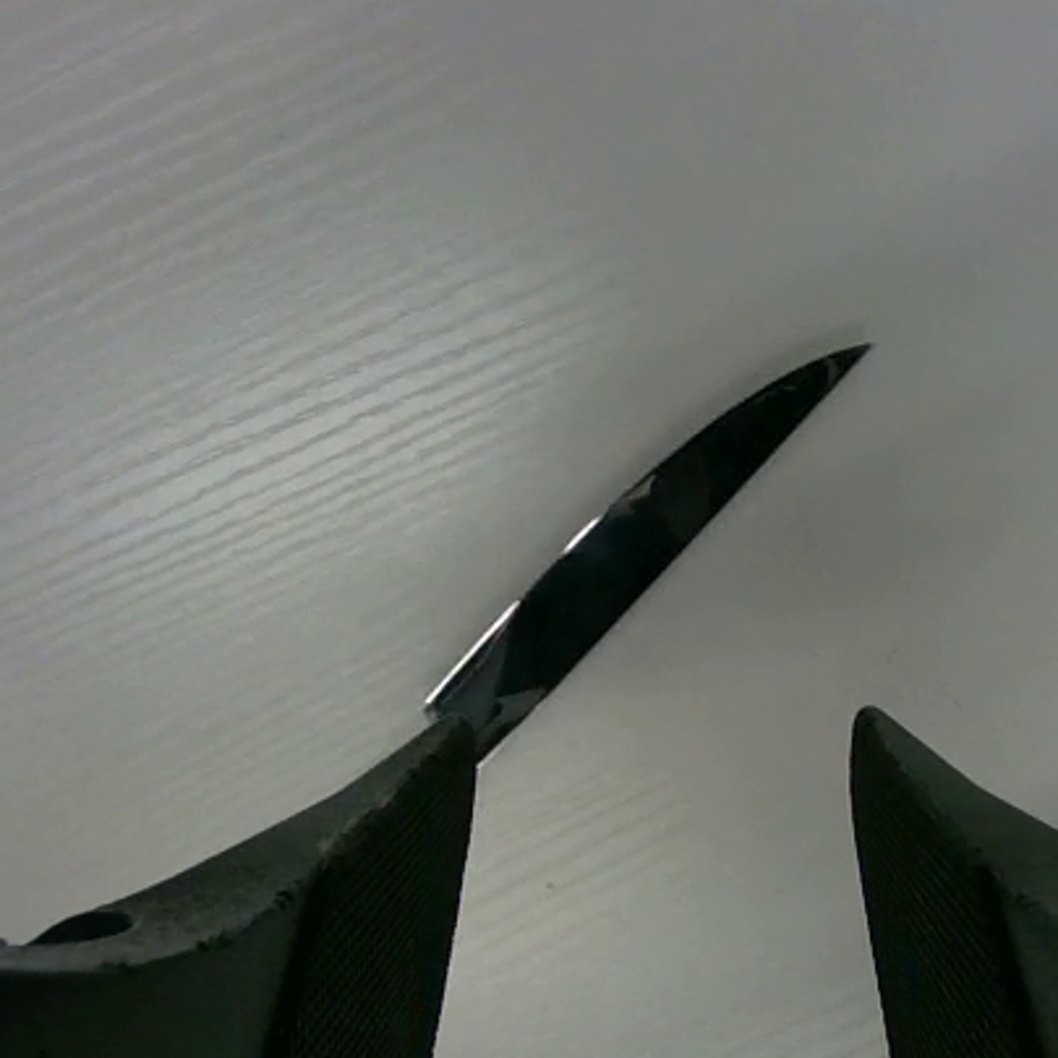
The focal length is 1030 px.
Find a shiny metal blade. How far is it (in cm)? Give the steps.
Location: (536, 641)
Edge pixels: (617, 501), (675, 554)
Apparent size = √((675 − 617)² + (554 − 501)²) = 79 px
Real size ≈ 1.6 cm
Distance = focal length × real size ÷ apparent size = 1030 × 1.6 ÷ 79 = 20.9 cm
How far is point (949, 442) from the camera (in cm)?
20.7
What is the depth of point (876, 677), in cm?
21.4
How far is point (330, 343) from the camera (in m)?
0.193
